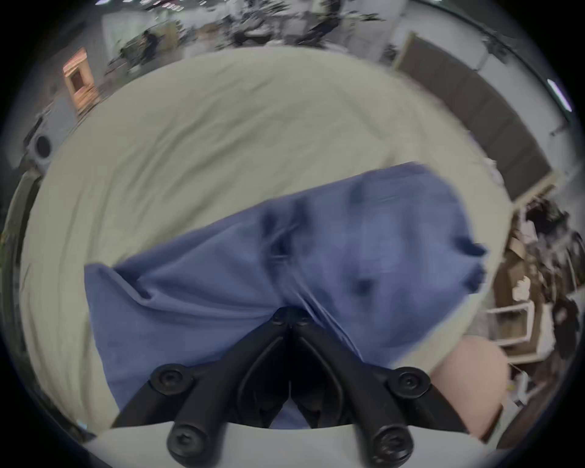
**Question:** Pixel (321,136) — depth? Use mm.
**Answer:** 188 millimeters

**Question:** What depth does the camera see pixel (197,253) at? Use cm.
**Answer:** 11.2 centimeters

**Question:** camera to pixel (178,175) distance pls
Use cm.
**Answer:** 14.8 centimeters

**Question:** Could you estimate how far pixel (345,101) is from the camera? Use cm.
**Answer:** 24.2 centimeters

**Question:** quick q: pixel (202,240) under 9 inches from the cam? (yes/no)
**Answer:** yes

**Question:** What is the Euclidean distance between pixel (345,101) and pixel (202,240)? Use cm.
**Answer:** 31.9 centimeters

